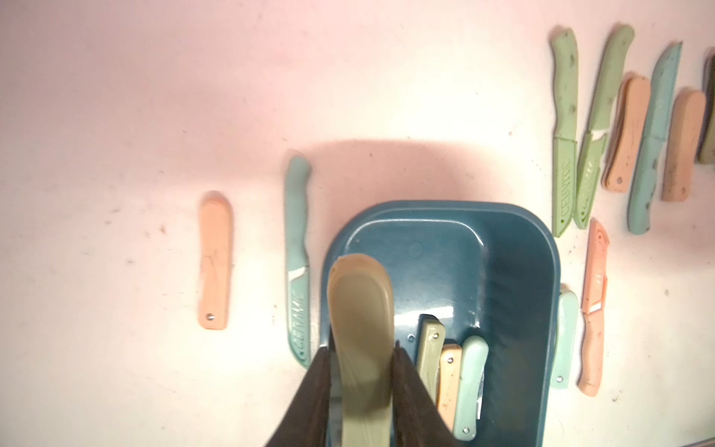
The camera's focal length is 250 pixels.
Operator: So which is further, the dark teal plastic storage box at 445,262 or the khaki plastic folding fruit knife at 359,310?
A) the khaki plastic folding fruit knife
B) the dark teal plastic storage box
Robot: B
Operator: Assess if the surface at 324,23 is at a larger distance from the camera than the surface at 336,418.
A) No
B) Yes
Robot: B
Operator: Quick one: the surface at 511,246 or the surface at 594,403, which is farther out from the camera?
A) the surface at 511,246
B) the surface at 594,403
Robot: B
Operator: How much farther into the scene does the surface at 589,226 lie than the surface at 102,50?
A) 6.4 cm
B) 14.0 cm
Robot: A
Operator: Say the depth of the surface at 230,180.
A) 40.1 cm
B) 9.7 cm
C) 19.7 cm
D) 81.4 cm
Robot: C
